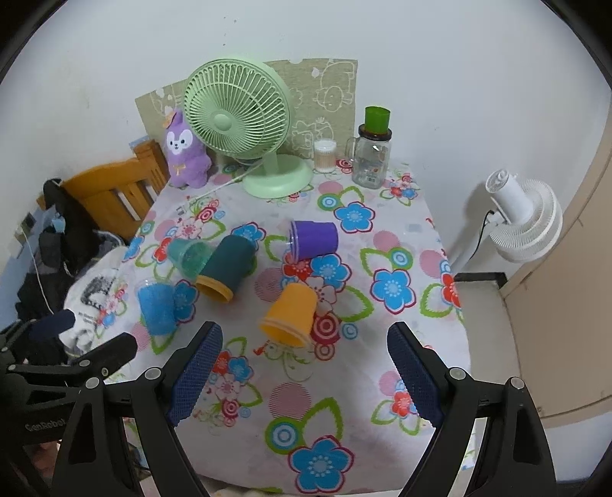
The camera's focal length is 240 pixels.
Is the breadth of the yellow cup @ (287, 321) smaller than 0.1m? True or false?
True.
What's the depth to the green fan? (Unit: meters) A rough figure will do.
Seen from the camera, the green fan lies at a depth of 0.30m.
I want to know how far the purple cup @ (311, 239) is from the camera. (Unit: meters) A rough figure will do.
In this image, the depth of the purple cup @ (311, 239) is roughly 0.37m.
